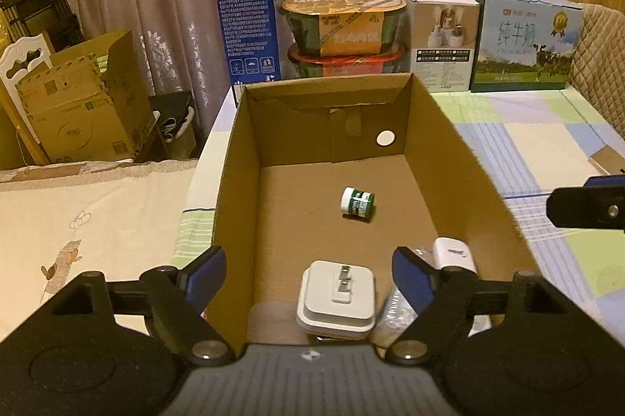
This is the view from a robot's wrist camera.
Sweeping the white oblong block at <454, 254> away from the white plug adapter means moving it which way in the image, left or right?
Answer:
Right
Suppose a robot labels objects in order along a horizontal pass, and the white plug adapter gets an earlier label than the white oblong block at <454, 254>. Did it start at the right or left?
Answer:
Left
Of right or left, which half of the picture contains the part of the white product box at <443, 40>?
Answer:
Right
